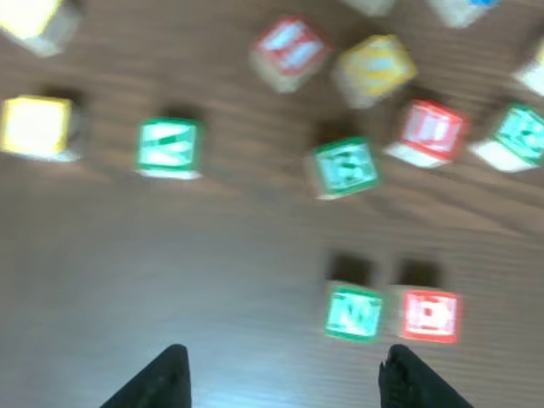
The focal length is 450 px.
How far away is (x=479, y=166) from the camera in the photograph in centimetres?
30.0

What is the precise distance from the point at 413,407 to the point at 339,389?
0.774 feet

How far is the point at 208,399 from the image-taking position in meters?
0.28

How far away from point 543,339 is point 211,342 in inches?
8.74

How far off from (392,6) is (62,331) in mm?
302

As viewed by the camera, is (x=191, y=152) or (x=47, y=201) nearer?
(x=191, y=152)

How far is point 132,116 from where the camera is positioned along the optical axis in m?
0.29

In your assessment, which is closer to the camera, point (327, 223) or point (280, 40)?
point (280, 40)

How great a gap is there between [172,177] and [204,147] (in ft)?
0.09

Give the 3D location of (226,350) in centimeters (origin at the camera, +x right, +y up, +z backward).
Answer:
(-2.9, -9.3, -28.5)

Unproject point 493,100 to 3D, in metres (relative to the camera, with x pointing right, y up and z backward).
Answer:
(0.152, 0.071, -0.304)

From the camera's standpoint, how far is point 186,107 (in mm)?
293

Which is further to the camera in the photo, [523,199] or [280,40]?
[523,199]

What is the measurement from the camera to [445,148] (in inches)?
10.58

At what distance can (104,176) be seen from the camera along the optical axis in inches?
11.34

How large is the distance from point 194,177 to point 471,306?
20.0cm

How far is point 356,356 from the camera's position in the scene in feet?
0.95

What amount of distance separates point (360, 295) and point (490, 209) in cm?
11.4

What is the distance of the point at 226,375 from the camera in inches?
11.19

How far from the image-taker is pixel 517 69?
1.004 ft

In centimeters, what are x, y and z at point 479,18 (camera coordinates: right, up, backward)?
(14.3, 12.8, -30.7)
